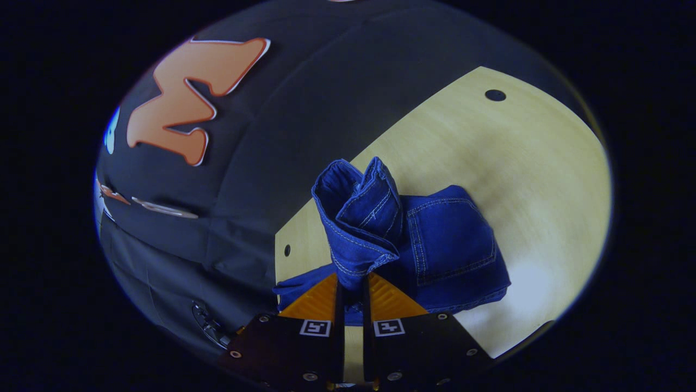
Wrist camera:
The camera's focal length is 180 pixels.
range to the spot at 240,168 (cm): 38
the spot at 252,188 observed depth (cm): 46
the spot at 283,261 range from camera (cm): 66
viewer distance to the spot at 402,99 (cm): 35
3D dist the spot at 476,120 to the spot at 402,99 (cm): 19
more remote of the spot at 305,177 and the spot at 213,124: spot at 305,177
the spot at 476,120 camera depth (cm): 25
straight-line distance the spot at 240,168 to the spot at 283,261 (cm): 48
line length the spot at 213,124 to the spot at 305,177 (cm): 32
